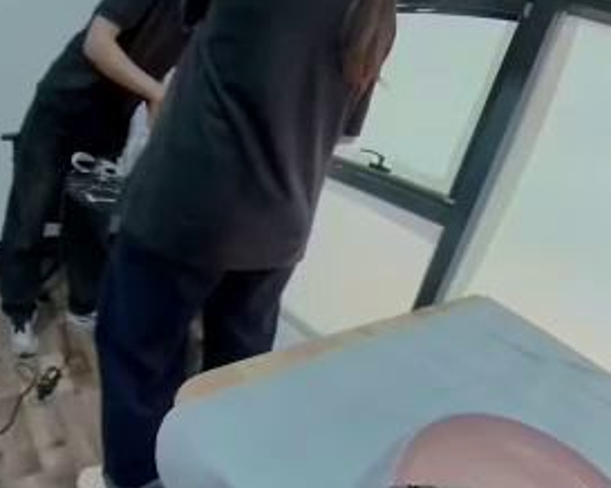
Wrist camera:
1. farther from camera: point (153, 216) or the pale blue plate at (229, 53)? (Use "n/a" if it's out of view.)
n/a
2. Where in the image do you see the plate, and how far from the camera (in cm)? (Use "n/a" if it's out of view.)
(495, 455), 23.4 cm
